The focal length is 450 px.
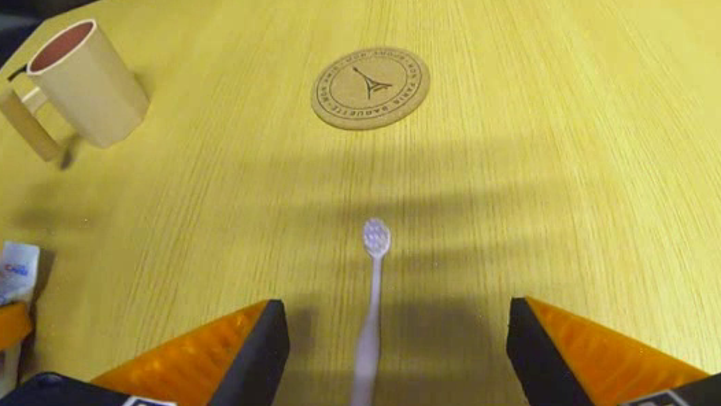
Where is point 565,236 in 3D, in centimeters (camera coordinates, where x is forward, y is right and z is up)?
(22.6, 11.2, -2.5)

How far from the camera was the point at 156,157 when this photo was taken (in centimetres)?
33.8

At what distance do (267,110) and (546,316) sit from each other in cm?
27.4

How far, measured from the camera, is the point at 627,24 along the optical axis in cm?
29.8

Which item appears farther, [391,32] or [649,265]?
[391,32]

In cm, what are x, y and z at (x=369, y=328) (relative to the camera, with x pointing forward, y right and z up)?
(22.3, 0.4, -7.5)

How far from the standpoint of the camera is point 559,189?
0.24 m

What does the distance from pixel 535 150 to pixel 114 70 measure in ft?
1.11

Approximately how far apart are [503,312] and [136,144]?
327 millimetres

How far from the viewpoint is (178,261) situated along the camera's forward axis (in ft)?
0.91

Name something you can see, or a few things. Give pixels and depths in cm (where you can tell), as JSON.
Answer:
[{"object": "toothpaste", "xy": [8, 285]}, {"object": "toothbrush", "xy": [365, 361], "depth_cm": 21.4}, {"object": "cup", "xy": [81, 87], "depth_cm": 30.1}, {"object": "coaster", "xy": [370, 88], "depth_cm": 32.4}, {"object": "desktop", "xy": [664, 162], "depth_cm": 22.9}]

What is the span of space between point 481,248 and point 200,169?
21.1cm

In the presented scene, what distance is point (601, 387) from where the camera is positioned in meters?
0.09

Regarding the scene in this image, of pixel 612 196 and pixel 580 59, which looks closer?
pixel 612 196

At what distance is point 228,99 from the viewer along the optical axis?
0.36m

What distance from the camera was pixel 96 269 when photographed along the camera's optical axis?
286mm

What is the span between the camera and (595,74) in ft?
0.92

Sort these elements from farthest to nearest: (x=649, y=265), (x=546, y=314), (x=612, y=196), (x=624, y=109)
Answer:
(x=624, y=109), (x=612, y=196), (x=649, y=265), (x=546, y=314)
